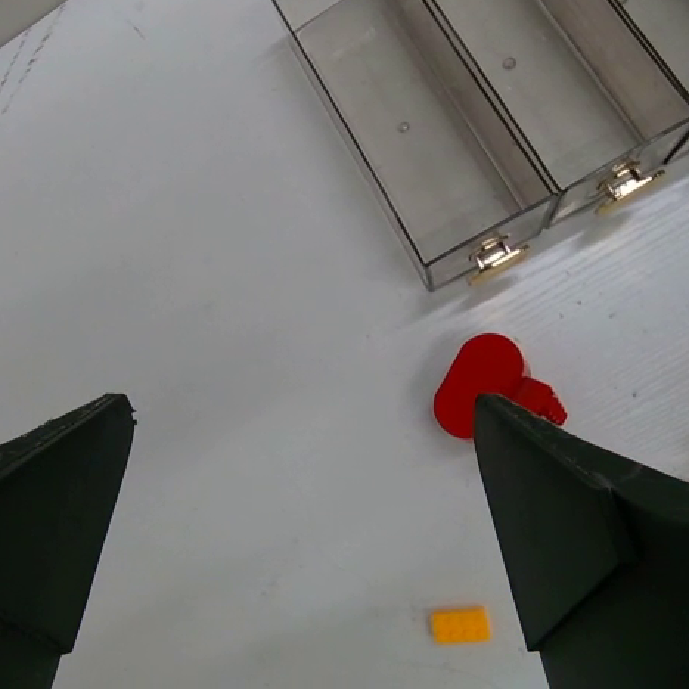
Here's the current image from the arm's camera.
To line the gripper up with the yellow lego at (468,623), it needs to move 9 cm to the right.
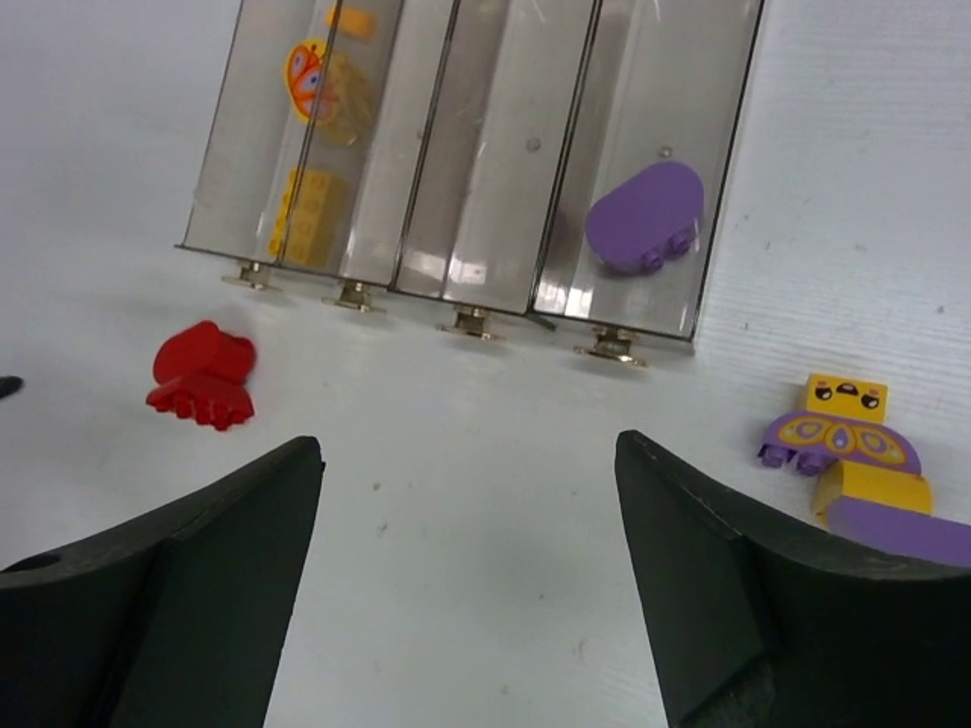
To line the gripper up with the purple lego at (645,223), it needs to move 9 cm to the right.
